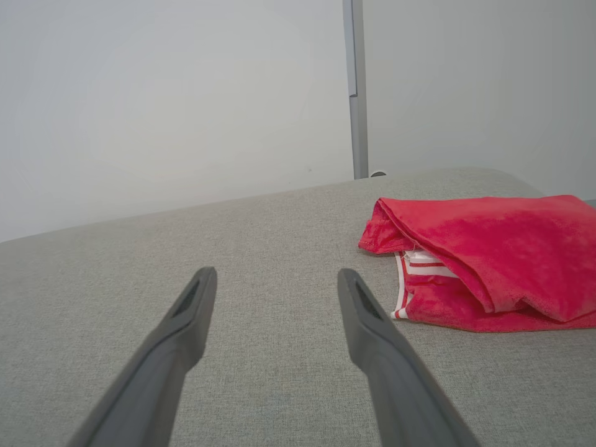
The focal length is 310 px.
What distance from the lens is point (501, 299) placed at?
23.7 centimetres

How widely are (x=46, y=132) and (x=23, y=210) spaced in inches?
9.63

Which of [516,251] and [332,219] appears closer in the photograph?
[516,251]

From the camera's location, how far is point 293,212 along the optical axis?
0.423 metres

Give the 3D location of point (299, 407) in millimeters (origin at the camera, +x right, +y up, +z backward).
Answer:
(1, -135, -223)

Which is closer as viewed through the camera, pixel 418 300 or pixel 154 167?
pixel 418 300

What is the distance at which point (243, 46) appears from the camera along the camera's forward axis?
56.7 cm

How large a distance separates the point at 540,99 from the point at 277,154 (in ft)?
1.824

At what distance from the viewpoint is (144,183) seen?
702 millimetres

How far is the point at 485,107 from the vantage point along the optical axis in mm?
664

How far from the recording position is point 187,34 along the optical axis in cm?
54.8

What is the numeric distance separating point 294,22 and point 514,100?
0.478 metres

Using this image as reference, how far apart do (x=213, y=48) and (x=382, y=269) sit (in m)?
0.516

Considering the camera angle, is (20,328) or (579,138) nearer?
(20,328)

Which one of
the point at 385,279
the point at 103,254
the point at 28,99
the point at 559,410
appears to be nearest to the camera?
the point at 559,410

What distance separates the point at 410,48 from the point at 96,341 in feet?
2.276

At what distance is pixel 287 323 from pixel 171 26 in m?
0.572

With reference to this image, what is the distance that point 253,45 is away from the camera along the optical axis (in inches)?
22.31

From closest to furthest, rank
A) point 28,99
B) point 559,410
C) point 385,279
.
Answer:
point 559,410 → point 385,279 → point 28,99

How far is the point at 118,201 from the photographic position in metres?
0.723

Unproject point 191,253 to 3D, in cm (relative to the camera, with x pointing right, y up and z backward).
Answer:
(-13.6, -3.9, -37.9)

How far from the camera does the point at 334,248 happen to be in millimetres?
348

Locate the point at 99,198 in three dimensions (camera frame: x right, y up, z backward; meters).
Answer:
(-0.494, 0.060, -0.716)
